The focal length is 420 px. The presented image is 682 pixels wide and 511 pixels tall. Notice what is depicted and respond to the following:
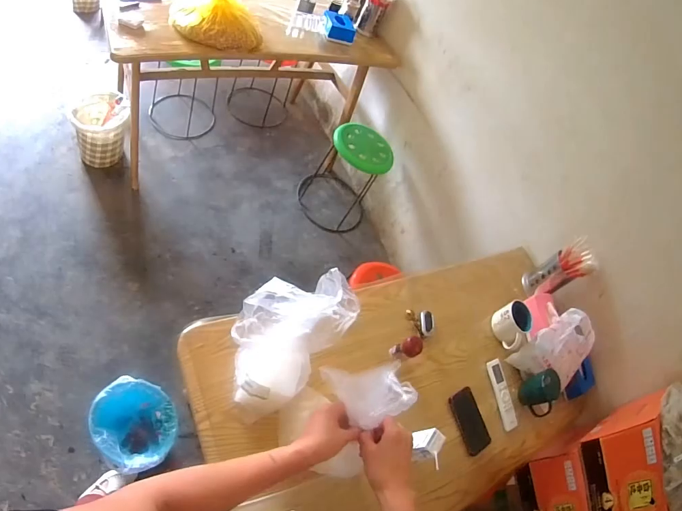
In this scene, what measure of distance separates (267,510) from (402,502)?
323 millimetres

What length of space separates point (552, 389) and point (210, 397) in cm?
80.8

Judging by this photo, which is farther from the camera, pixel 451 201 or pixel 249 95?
pixel 249 95

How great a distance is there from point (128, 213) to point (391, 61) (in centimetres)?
132.1

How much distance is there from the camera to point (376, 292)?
1.000 meters

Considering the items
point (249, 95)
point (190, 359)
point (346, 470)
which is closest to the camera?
point (346, 470)

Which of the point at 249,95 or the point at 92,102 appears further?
the point at 249,95

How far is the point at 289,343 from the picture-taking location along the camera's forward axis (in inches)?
26.04

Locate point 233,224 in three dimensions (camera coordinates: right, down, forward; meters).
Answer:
(-0.463, -0.136, 1.774)

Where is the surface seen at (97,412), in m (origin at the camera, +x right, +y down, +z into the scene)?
(-0.648, 0.447, 0.960)

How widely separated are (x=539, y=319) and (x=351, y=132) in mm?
1069

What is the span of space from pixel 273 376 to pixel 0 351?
113.1 centimetres

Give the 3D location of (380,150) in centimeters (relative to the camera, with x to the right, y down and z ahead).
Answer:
(18.2, -43.6, 175.3)

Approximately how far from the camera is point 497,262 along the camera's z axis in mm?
1281

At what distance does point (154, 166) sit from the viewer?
1779 mm

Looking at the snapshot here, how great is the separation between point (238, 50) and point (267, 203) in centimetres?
78.3

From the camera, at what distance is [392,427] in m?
0.575

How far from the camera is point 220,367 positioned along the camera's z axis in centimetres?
75.4

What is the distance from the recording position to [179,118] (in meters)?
1.901

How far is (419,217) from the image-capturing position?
71.64 inches

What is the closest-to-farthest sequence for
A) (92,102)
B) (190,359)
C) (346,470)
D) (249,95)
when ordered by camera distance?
(346,470) < (190,359) < (92,102) < (249,95)

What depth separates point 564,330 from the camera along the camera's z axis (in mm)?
1034
